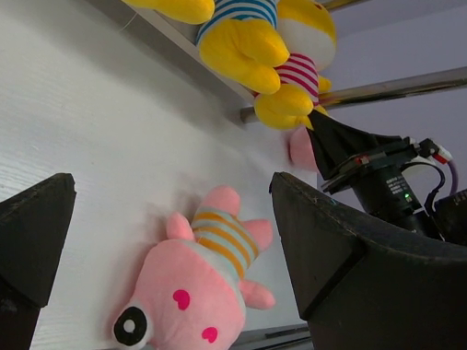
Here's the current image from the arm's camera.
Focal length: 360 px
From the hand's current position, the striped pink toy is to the right.
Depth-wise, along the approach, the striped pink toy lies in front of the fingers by 1.6 centimeters.
